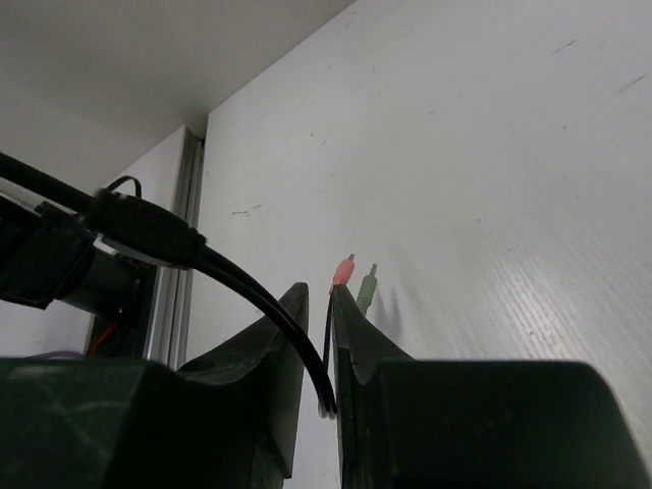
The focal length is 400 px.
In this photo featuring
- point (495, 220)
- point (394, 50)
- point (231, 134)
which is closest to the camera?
point (495, 220)

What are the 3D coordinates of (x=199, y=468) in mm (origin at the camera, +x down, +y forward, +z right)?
(26, 46, -16)

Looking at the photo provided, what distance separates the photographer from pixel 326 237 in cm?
32.1

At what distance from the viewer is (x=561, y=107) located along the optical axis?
0.857 feet

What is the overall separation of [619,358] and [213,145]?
0.494 metres

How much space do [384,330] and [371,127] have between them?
19.5 cm

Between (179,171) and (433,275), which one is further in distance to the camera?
(179,171)

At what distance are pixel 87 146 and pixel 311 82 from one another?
391 millimetres

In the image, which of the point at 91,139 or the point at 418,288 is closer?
the point at 418,288

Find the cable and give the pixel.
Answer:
(303, 338)

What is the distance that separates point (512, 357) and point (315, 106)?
334mm

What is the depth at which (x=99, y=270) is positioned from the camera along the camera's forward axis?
388 mm

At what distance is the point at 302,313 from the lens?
0.125 m

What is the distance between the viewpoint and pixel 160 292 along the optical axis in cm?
40.2

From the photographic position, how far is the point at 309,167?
0.385 m

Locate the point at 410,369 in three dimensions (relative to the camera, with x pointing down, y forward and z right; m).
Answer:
(0.011, 0.033, 0.006)

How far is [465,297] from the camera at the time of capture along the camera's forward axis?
231 mm

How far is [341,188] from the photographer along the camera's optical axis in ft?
1.120
